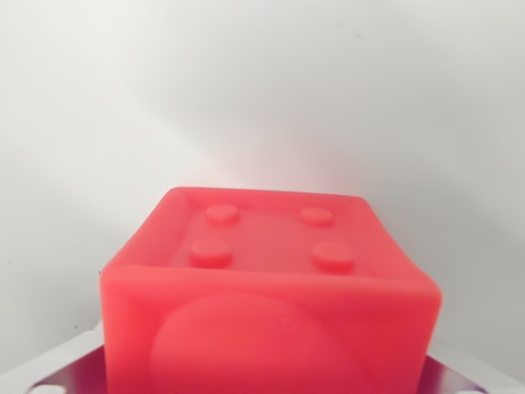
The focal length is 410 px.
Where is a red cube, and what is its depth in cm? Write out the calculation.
Position in the image: (241, 291)
Edges: (102, 290), (439, 290)
Span in the image = 439 - 102 = 337 px
Actual span ~ 5.5 cm
Distance = focal length * actual span / span in the image = 410 * 5.5 / 337 = 6.7 cm
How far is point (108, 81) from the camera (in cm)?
10.6
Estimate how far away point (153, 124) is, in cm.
10.9
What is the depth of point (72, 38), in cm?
10.3
